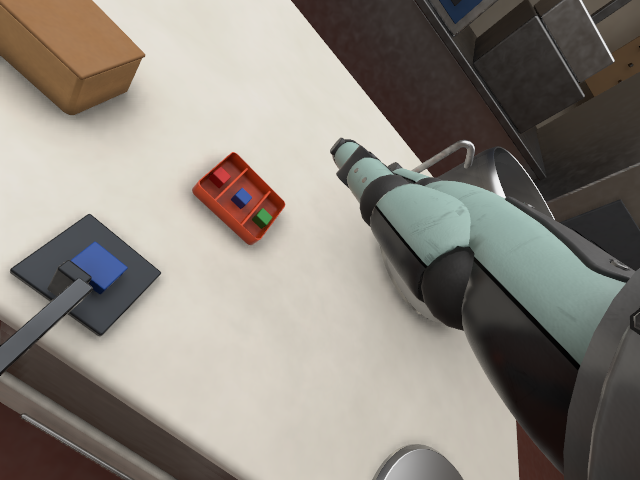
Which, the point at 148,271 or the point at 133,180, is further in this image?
the point at 133,180

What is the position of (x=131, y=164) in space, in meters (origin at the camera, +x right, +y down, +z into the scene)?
(-0.289, -0.116, 0.541)

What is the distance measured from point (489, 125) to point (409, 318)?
2.09m

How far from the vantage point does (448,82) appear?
2.37 metres

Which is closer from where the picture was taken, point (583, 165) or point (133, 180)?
point (133, 180)

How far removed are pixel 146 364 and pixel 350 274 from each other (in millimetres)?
450

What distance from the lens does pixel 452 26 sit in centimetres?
216.8

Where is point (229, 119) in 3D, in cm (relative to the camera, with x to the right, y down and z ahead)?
(-18.5, -24.6, 72.2)

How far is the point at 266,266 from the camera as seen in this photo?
25.06 inches

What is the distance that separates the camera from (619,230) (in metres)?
2.21

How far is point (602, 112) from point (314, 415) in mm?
3108

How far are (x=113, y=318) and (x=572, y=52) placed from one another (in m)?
2.79

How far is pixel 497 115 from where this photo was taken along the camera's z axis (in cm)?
234.5

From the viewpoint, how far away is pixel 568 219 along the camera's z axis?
7.520 feet

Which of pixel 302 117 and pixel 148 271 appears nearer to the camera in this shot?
pixel 148 271

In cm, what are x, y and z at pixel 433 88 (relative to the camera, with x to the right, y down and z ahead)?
(77.9, -103.9, 242.2)

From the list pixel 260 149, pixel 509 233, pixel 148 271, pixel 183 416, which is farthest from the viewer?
pixel 260 149

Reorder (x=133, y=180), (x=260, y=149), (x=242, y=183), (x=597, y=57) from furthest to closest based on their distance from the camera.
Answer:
(x=597, y=57) → (x=260, y=149) → (x=242, y=183) → (x=133, y=180)

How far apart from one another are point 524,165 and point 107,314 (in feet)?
9.16

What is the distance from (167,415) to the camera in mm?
441

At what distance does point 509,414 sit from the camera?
1.01m

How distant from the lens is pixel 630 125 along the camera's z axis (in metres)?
2.25
